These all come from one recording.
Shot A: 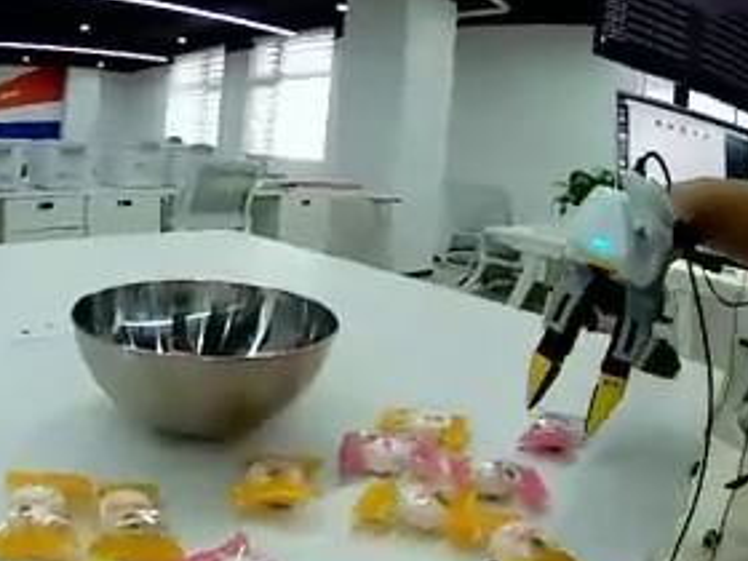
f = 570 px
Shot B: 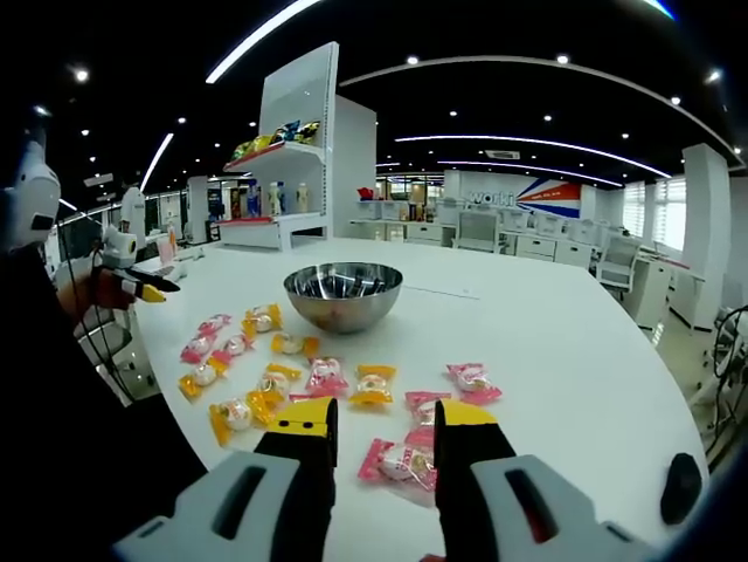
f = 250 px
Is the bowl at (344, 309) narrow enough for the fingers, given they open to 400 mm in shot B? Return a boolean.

True

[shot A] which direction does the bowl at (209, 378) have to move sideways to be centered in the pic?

Right

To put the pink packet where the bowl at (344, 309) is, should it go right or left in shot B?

Left

